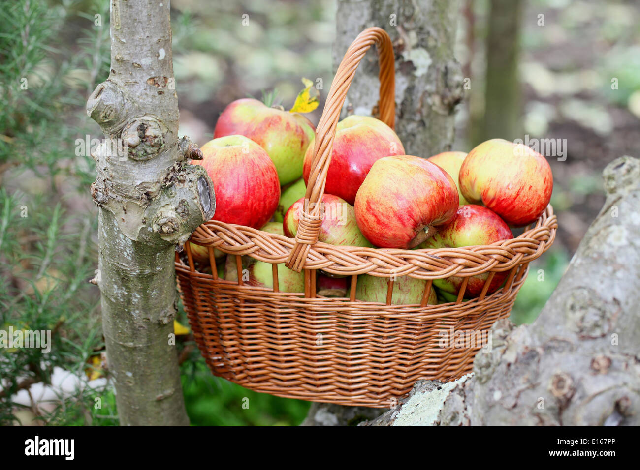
Along the camera's viewing axis, the wicker basket at pixel column 349, row 324 is 580 mm out.
The estimated depth of the woven basket rim at pixel column 384, row 257 from the camera is 549 mm.
In the real scene, point column 503, row 290 and the woven basket rim at pixel column 384, row 257 are separated by 129 mm, point to point.
In camera coordinates, the basket handle at pixel column 329, row 132 has a depth of 550 mm.
The z-distance from the camera to point column 326, row 337 is 589 mm.
From the lens, point column 503, row 290 is about 615 mm away.
